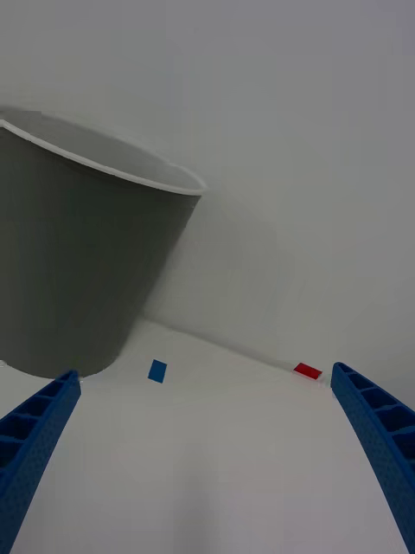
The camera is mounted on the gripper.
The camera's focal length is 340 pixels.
Which of the gray bin near (x=77, y=268) and the spot at (x=351, y=37) is the camera farther from?
Probably the spot at (x=351, y=37).
Give me the range from the camera to the spot at (x=287, y=537).
Somewhere near 12.0 inches.
How much farther than the spot at (x=63, y=325) is the spot at (x=205, y=312) from the camera?
Something like 8.0 inches.
How far away does the spot at (x=203, y=260) sit from the point where this was shot?
Somewhere near 19.2 inches.
